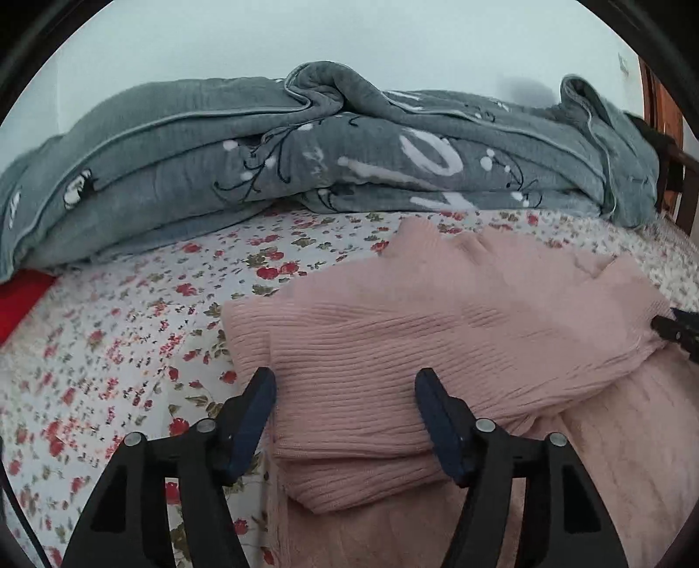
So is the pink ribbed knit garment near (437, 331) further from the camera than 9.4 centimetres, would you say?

yep

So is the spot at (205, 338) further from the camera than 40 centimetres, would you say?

nope

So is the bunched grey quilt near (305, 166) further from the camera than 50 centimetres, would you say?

nope

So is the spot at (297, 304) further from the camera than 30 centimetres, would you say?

nope

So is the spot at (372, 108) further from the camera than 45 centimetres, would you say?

nope

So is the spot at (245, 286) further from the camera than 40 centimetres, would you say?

nope

